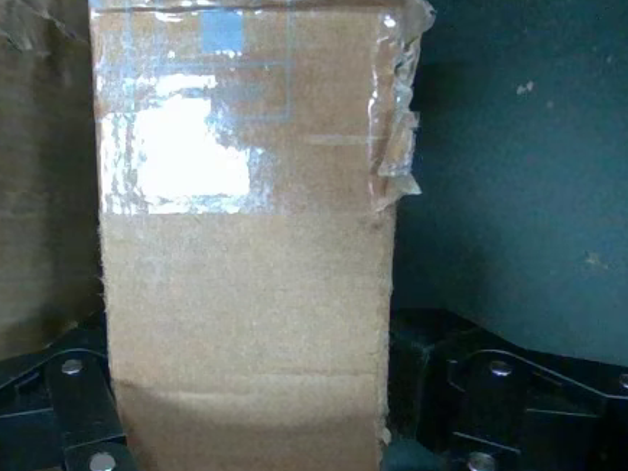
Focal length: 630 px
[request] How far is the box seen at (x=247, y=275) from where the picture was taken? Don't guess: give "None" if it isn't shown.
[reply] Approximately 4.5 inches.
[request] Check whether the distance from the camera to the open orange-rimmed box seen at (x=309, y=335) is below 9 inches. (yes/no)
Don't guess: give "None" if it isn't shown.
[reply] None
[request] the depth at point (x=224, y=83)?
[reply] Approximately 4.3 inches.
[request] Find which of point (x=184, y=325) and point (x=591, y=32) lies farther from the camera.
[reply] Point (x=591, y=32).
